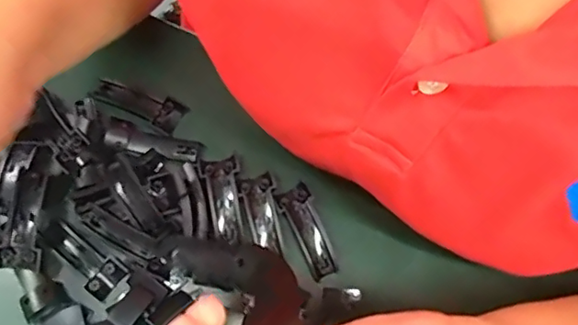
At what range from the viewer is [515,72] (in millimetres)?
196

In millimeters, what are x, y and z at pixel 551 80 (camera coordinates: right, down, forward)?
(85, -26, 187)

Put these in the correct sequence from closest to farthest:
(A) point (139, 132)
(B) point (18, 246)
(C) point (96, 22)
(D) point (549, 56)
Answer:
(D) point (549, 56) → (C) point (96, 22) → (B) point (18, 246) → (A) point (139, 132)

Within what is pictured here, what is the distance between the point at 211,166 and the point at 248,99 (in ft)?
0.294

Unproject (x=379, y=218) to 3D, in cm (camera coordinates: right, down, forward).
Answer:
(5.9, 3.6, 37.6)

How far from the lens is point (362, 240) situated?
1.206ft

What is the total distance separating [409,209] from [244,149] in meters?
0.139

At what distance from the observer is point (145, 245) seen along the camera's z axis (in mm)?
341

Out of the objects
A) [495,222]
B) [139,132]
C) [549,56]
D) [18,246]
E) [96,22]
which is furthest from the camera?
[139,132]

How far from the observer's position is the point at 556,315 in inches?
10.52

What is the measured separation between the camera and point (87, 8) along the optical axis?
27.8 cm

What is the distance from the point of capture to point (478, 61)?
0.211 m

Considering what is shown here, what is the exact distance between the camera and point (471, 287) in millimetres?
357

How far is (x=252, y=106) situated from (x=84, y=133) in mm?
124

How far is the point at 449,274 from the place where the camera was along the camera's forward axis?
14.27 inches

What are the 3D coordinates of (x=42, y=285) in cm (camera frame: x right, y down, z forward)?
(-14.4, 7.2, 33.1)

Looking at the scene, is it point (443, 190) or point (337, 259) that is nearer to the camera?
point (443, 190)

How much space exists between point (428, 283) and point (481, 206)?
12.6cm

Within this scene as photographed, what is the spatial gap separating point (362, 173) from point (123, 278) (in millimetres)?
169

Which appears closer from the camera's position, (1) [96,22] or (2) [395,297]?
(1) [96,22]

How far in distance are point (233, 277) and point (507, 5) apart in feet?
0.546

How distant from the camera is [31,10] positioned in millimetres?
241
